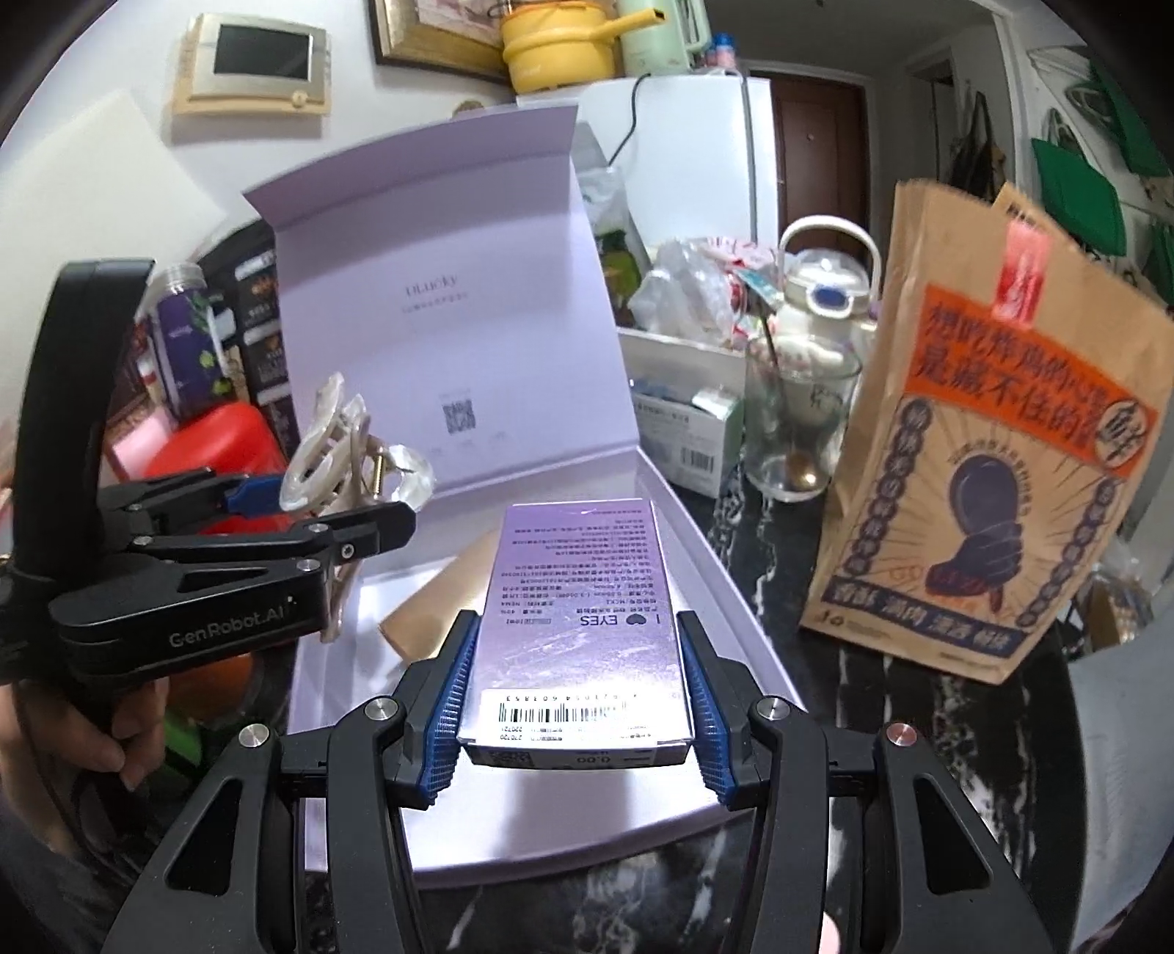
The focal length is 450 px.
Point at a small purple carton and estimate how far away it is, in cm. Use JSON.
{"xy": [577, 680], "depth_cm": 9.4}
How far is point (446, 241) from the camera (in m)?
0.252
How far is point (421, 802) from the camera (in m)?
0.063
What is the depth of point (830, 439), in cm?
30.3
